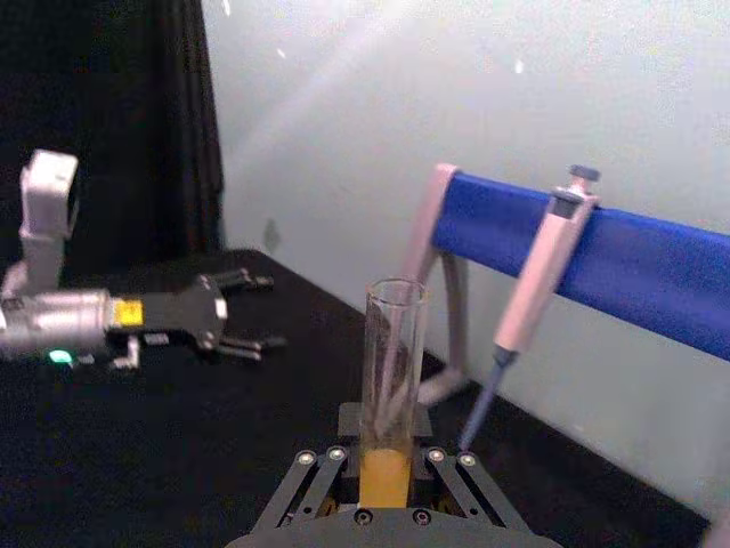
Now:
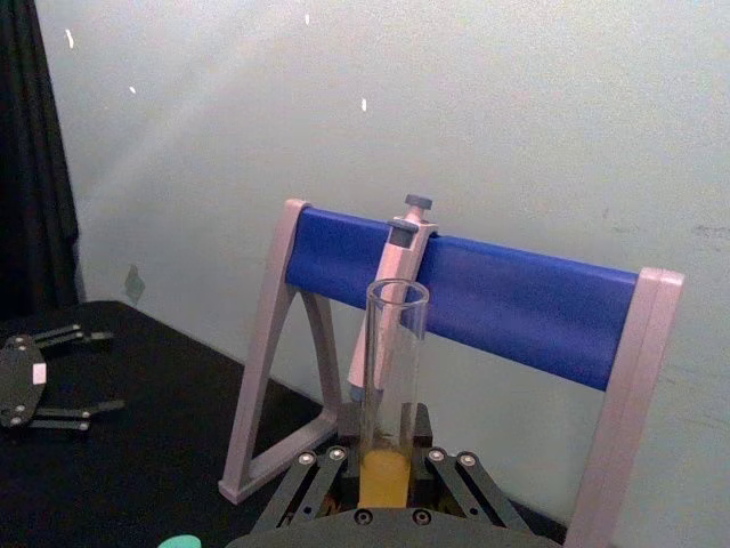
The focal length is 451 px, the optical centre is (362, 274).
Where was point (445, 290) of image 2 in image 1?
[604, 264]
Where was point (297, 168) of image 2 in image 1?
[440, 131]
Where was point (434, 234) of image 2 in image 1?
[596, 206]
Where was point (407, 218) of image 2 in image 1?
[571, 189]
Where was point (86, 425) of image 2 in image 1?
[258, 356]
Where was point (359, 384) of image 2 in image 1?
[505, 346]
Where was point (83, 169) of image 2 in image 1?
[232, 127]
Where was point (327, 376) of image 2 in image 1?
[457, 335]
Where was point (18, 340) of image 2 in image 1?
[203, 279]
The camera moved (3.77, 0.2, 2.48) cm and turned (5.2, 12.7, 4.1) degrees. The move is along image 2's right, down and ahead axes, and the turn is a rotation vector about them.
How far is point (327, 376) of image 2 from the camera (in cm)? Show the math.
Match in image 1: (457, 335)
Lens distortion: small
With the camera's turn undone = (457, 335) rotated by (-5.2, -12.7, -4.1) degrees = (362, 372)
Parallax in x = 362 - 327 = 35 px
Pixels from centre = 362 - 362 = 0 px
Depth = (focal length · move right - pixels from centre · move ahead) / parallax = (451 · 3.77 - 0 · 2.48) / 35 = (1700.27 - 0) / 35 = 1700.27 / 35 = 48.6 cm
